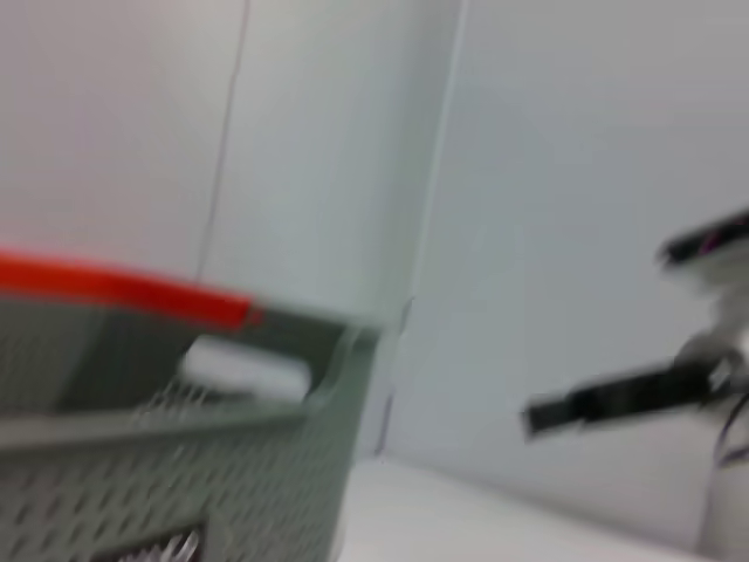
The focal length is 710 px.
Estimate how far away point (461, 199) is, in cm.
92.8
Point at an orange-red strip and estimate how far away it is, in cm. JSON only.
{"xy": [27, 275], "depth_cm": 48.3}
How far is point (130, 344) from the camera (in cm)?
52.5
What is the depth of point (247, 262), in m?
0.670
